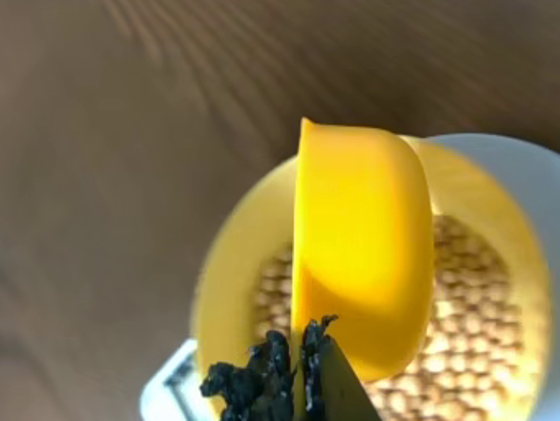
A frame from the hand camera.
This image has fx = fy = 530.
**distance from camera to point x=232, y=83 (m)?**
0.36 m

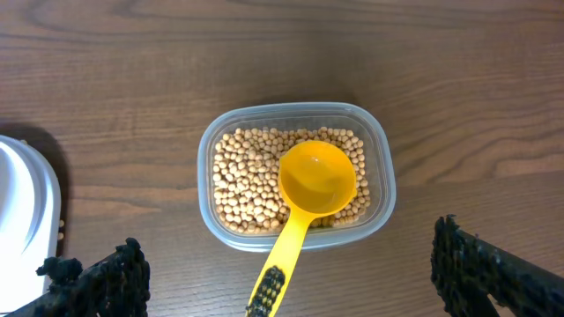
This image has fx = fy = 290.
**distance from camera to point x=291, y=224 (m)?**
0.22 m

